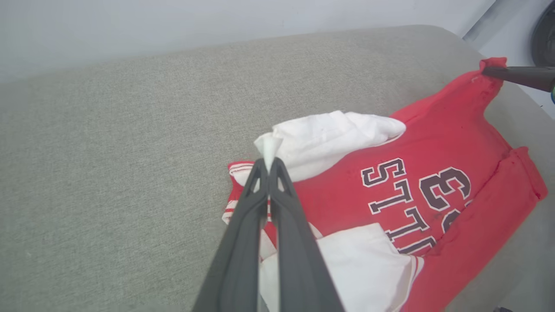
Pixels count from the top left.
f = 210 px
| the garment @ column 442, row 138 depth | 12.2 inches. |
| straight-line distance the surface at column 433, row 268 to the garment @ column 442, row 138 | 7.4 inches. |
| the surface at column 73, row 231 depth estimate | 7.5 inches. |
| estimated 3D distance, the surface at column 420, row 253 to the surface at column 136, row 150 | 13.3 inches. |
